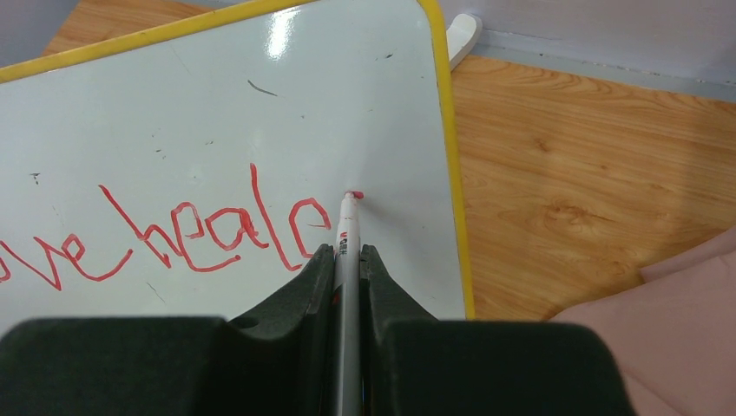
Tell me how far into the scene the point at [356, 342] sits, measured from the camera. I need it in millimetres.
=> Approximately 94 mm.
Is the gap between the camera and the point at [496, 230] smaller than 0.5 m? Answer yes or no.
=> Yes.
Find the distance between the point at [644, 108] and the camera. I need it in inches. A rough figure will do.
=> Approximately 14 in.
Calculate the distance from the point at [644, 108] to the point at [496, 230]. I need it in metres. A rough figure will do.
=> Approximately 0.19 m.
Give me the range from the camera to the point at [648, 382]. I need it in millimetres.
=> Approximately 259 mm.
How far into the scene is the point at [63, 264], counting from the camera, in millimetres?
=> Approximately 222 mm.
